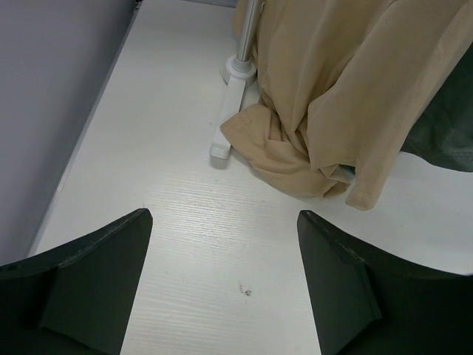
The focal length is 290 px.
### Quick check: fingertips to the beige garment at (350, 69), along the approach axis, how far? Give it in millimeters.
145

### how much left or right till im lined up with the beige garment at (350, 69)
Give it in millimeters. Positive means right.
103

